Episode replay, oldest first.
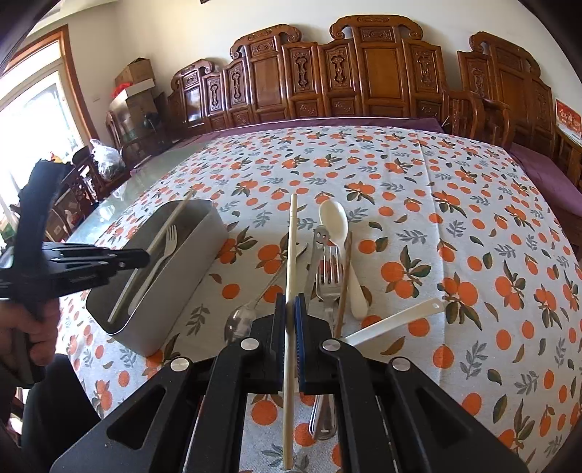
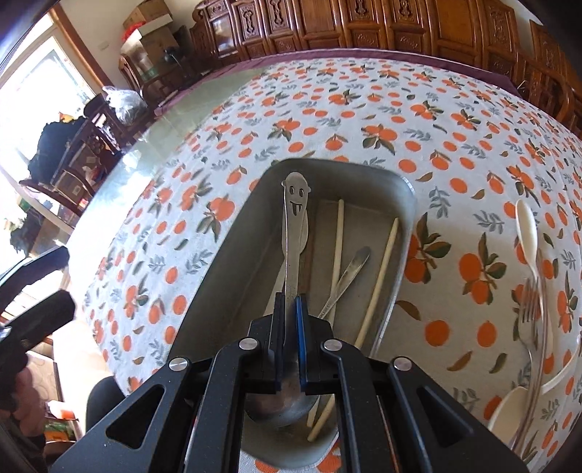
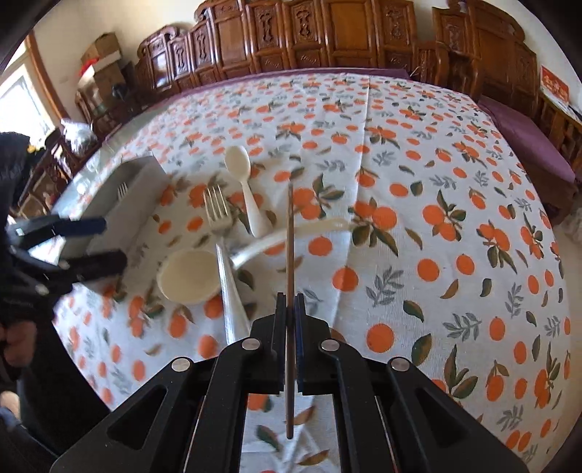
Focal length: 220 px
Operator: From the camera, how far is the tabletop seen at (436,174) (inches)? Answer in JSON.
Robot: {"answer_in": 8.5}
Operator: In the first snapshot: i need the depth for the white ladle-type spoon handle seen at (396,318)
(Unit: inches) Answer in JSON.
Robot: {"answer_in": 5.9}
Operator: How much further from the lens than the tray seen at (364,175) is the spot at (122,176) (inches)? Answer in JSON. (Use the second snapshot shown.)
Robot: {"answer_in": 11.7}
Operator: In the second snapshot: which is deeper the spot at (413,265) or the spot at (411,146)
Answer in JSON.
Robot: {"answer": "spot at (411,146)"}
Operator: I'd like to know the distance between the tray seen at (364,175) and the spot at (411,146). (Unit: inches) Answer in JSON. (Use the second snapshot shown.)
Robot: {"answer_in": 4.8}
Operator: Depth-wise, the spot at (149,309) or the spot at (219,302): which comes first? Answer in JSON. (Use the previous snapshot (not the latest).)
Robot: {"answer": "spot at (219,302)"}
